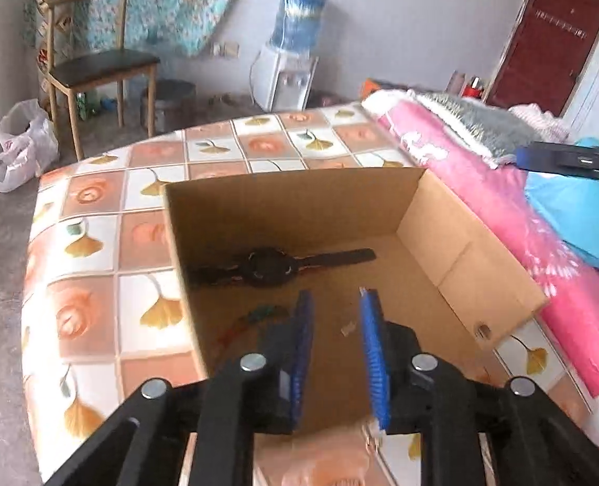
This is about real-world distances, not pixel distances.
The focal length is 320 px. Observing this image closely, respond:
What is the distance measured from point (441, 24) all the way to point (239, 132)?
222.2 centimetres

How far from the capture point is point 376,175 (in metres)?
0.344

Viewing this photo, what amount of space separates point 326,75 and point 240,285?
77.92 inches

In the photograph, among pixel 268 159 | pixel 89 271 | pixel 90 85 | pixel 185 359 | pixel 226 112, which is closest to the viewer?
pixel 185 359

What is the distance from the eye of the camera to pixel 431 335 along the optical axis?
1.074 ft

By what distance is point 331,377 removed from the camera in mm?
277

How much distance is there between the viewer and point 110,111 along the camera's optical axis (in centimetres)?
142.9

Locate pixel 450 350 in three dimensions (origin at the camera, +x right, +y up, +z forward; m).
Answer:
(0.164, -0.123, 0.316)

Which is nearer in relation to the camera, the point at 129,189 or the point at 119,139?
the point at 129,189

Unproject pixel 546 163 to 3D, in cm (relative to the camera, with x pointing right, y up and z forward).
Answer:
(15.7, 4.9, 15.7)

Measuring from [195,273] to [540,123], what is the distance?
1367 mm

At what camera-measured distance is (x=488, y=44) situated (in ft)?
6.792

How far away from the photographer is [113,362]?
0.244 meters

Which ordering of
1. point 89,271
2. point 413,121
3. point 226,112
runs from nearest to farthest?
1. point 89,271
2. point 413,121
3. point 226,112

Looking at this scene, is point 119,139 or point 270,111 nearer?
point 119,139

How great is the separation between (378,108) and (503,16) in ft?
8.267

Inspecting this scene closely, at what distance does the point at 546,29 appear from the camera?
1.677m

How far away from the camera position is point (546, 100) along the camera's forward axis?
1.960 meters

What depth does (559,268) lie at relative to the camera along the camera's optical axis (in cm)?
41.0

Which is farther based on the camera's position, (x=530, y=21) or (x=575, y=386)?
(x=530, y=21)

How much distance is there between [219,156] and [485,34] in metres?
2.763

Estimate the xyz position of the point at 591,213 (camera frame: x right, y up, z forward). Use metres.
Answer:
(0.555, 0.048, 0.426)

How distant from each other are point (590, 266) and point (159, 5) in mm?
2001
